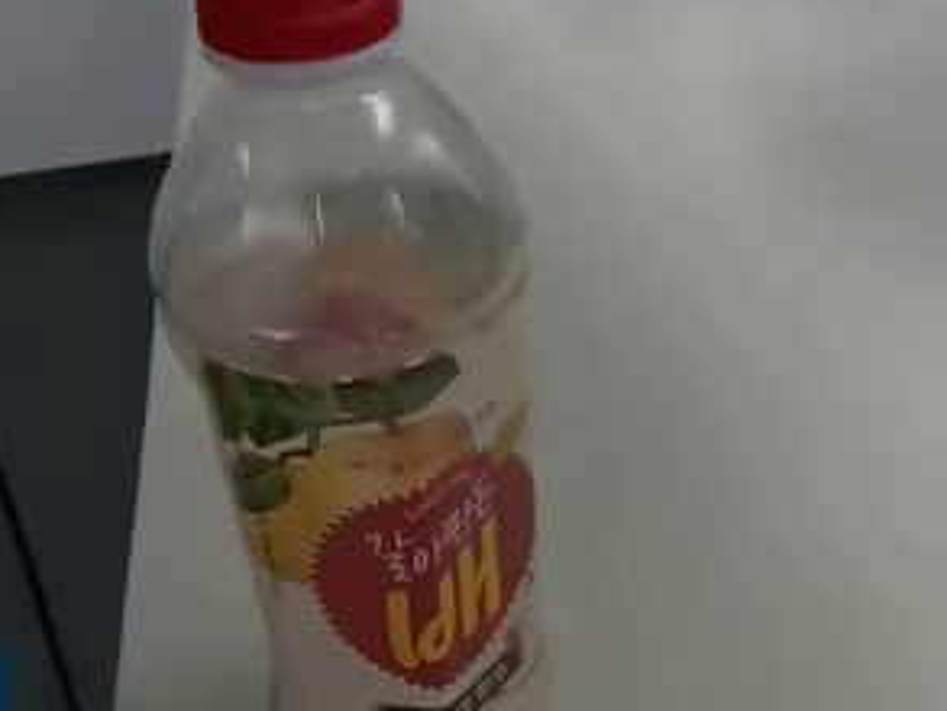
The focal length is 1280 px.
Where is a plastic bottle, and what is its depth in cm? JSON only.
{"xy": [363, 431], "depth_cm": 21.5}
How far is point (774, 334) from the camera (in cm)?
44.1
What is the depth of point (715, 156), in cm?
53.3
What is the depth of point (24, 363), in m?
1.699
